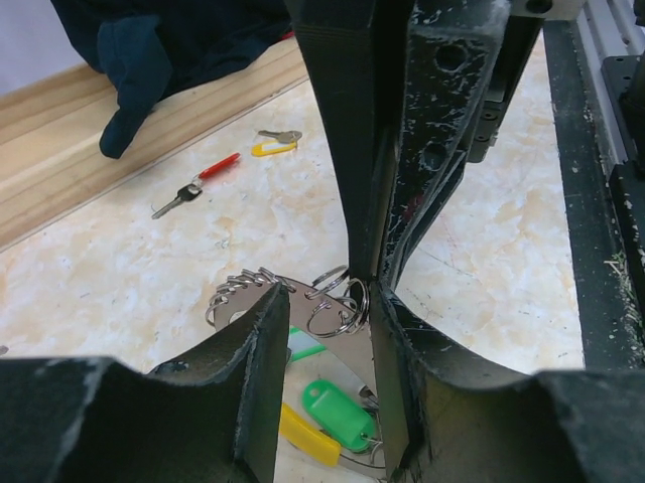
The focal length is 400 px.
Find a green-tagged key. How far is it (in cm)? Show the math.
Pixel: (328, 405)
Edges: (306, 387), (369, 442)
Size in pixels = √((369 - 306)² + (442 - 387)²) = 84 px
Physical size ≈ 4.7 cm
Depth = focal length × physical size / size in pixels = 400 × 4.7 / 84 = 22.4 cm
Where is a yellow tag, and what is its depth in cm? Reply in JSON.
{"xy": [267, 148], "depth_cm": 41.8}
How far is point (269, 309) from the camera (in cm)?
11.4
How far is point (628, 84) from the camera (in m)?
0.381
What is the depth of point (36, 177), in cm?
35.8
